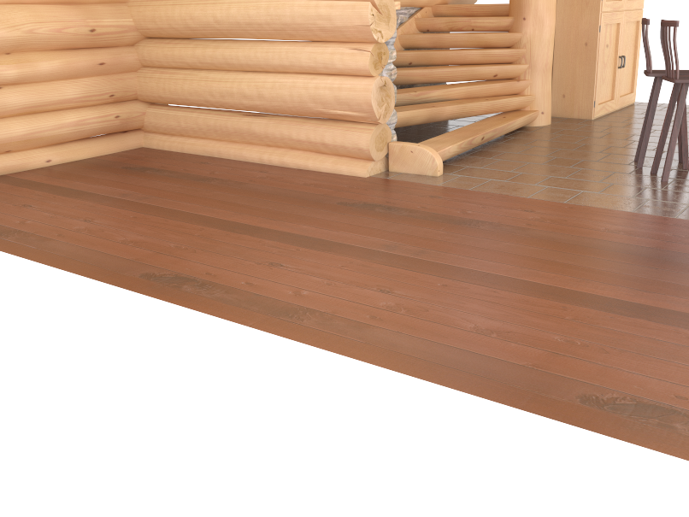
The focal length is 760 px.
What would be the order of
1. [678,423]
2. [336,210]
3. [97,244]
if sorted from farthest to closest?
1. [336,210]
2. [97,244]
3. [678,423]

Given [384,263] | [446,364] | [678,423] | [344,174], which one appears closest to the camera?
[678,423]

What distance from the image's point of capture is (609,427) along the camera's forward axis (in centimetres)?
280

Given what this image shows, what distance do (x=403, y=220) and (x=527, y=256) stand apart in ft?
3.62

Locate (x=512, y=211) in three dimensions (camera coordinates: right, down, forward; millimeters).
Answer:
(1252, -351, 5618)

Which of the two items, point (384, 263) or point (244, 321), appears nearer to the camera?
point (244, 321)

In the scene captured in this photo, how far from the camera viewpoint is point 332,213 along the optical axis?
5700 mm

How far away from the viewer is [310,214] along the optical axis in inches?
224

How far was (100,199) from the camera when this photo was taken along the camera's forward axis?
20.6 ft

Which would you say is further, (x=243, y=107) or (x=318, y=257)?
(x=243, y=107)

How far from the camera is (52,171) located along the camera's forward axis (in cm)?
739

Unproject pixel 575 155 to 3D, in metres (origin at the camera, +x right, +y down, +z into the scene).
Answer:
(2.32, -1.04, 7.52)

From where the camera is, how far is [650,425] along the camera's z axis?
2.80m

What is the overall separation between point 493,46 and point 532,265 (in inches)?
210

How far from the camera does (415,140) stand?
851 centimetres

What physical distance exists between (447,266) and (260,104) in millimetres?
3542

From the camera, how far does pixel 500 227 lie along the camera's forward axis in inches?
206

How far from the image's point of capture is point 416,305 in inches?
156

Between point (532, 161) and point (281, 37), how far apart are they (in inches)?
105

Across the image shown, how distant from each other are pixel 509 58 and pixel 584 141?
1.52 metres

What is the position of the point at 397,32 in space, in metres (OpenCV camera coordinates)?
(0.64, -2.73, 9.04)

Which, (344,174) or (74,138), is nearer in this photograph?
(344,174)

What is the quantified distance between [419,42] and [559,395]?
6.82m
